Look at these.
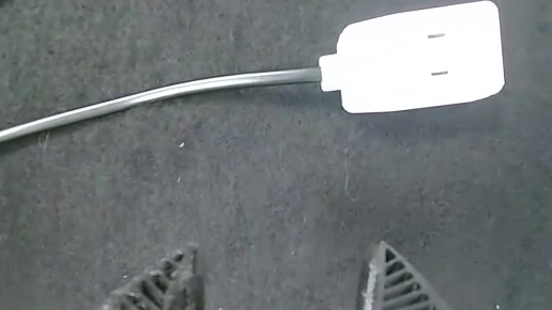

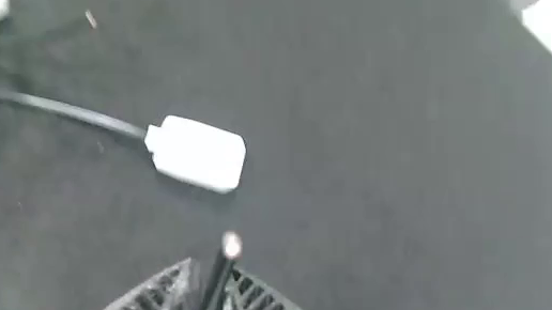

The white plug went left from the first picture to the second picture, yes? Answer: Yes
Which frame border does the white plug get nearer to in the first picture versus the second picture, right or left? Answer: Right
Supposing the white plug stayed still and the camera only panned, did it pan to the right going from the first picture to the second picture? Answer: Yes
